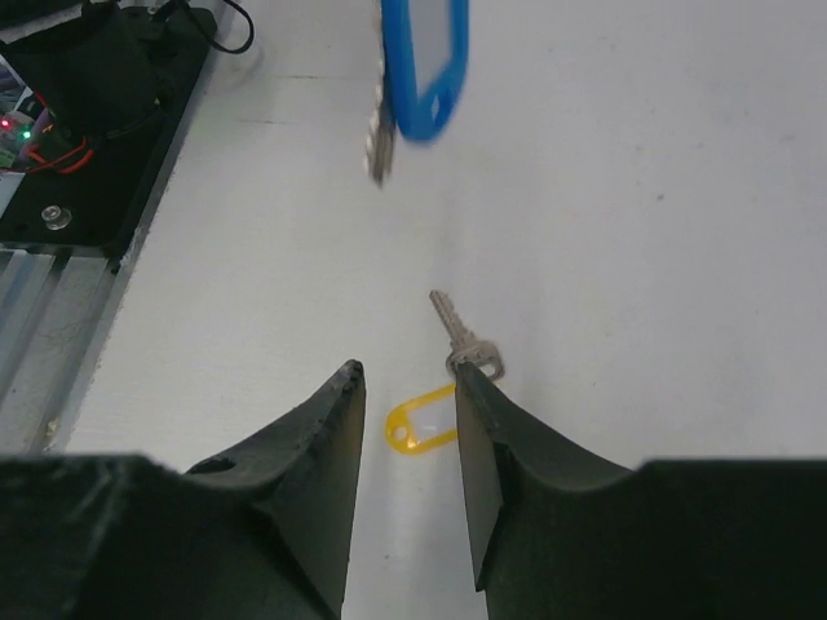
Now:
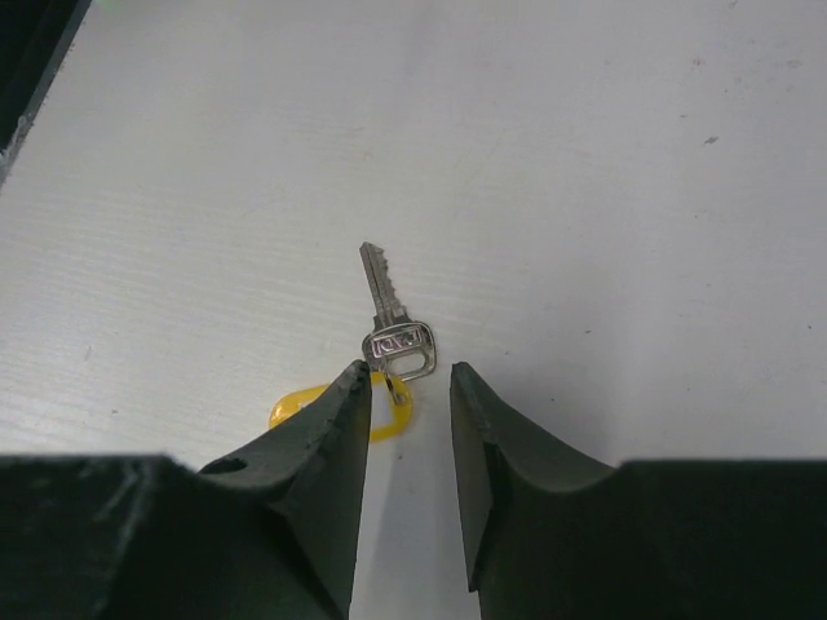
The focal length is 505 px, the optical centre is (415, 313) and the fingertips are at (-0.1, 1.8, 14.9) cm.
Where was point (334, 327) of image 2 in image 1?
[419, 355]
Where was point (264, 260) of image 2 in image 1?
[354, 312]
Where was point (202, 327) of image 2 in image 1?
[313, 368]
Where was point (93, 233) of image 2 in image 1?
[210, 305]
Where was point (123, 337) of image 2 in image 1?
[250, 384]
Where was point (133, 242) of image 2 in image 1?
[245, 309]
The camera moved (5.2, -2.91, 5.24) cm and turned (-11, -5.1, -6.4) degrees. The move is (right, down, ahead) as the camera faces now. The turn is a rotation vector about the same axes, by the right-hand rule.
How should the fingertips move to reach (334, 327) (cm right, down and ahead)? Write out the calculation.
In image 1: (419, 355)
Lens distortion: small
Without the rotation = (419, 355) rotated by (11, 5.1, 6.4) degrees = (465, 261)
Parallax in x = 465 − 334 = 131 px
Pixels from centre = 465 − 415 = 50 px
Depth = (focal length × move right − pixels from centre × move ahead) ÷ parallax = (505 × 5.2 − 50 × 5.24) ÷ 131 = (2626 − 262) ÷ 131 = 2364 ÷ 131 = 18.0 cm
Right of the camera = (x − centre x) × depth ÷ focal length = (334 − 415) × 18.0 ÷ 505 = -2.9 cm
Down from the camera = (y − centre y) × depth ÷ focal length = (327 − 313) × 18.0 ÷ 505 = 0.5 cm
Offset = (right, down, depth) − fingertips = (-2.9, 0.5, 18.0) − (-0.1, 1.8, 14.9) = (-2.8, -1.3, 3.1) cm
Between the fingers? no
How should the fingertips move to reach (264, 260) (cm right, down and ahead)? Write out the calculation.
In image 1: (354, 312)
Lens distortion: small
Without the rotation = (354, 312) rotated by (11, 5.1, 6.4) degrees = (404, 210)
Parallax in x = 404 − 264 = 140 px
Pixels from centre = 404 − 415 = -11 px
Depth = (focal length × move right − pixels from centre × move ahead) ÷ parallax = (505 × 5.2 − (-11) × 5.24) ÷ 140 = (2626 − (-57.64)) ÷ 140 = 2683.64 ÷ 140 = 19.2 cm
Right of the camera = (x − centre x) × depth ÷ focal length = (264 − 415) × 19.2 ÷ 505 = -5.7 cm
Down from the camera = (y − centre y) × depth ÷ focal length = (260 − 313) × 19.2 ÷ 505 = -2.0 cm
Offset = (right, down, depth) − fingertips = (-5.7, -2.0, 19.2) − (-0.1, 1.8, 14.9) = (-5.6, -3.8, 4.3) cm
Between the fingers? no
